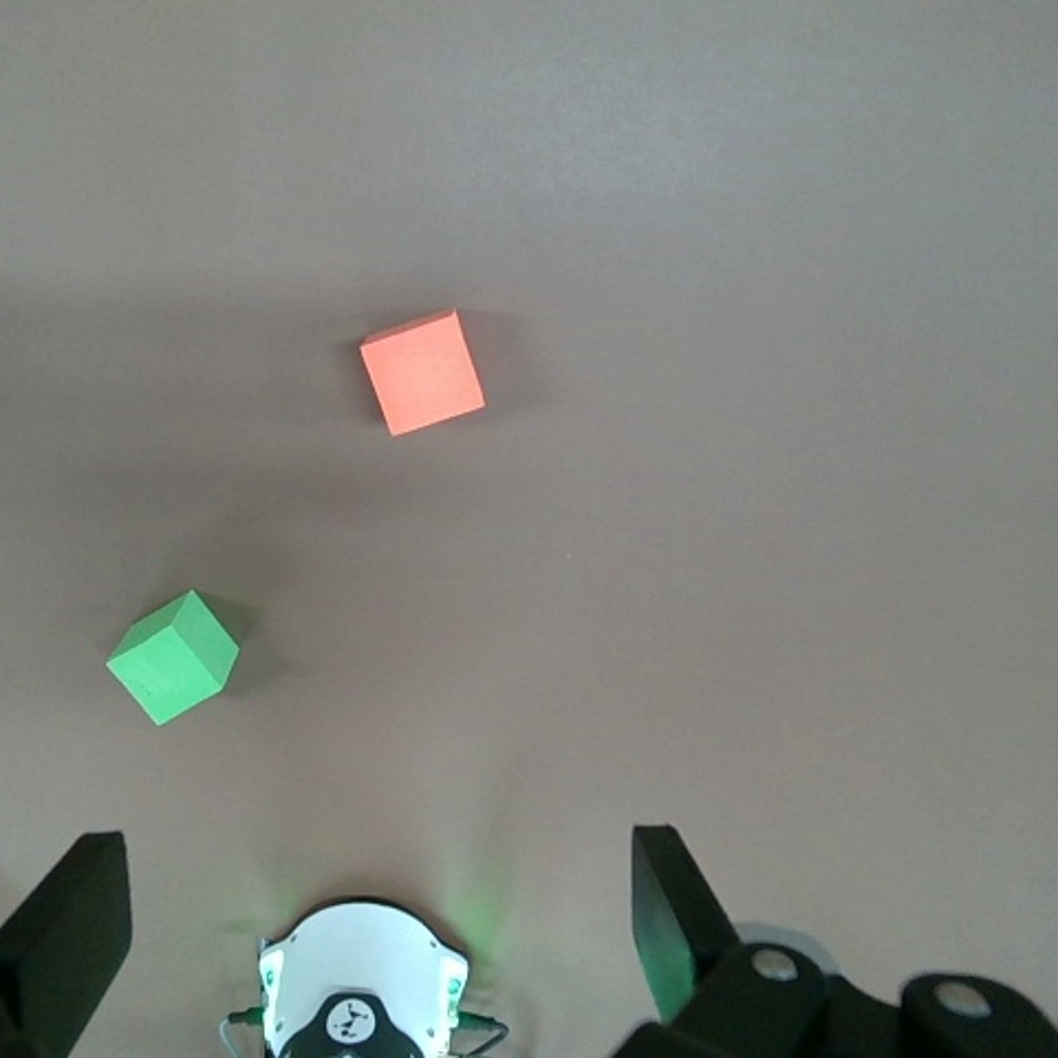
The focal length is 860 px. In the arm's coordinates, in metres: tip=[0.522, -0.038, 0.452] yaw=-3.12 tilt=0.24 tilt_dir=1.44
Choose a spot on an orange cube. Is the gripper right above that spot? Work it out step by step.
Orange cube: pixel (419, 364)
Where the gripper would land: (436, 409)
Gap right in the image: about -0.010 m
Gap up in the image: about 0.028 m
Image right, in the arm's axes = (cos(yaw), sin(yaw)) = (cos(-3.12), sin(-3.12)) = (-1.000, -0.022)
Image up, in the arm's axes = (-sin(yaw), cos(yaw)) = (0.022, -1.000)
Move = gap right * image right + gap up * image up = -0.010 * (-1.000, -0.022) + 0.028 * (0.022, -1.000) = (0.011, -0.028) m
Target = tip + move = (0.522, -0.038) + (0.011, -0.028) = (0.533, -0.066) m
Length of the move = sqrt(0.011^2 + (-0.028)^2) = 0.030 m
Lined up (within 0.02 m)? 0.030 >= 0.02, so no
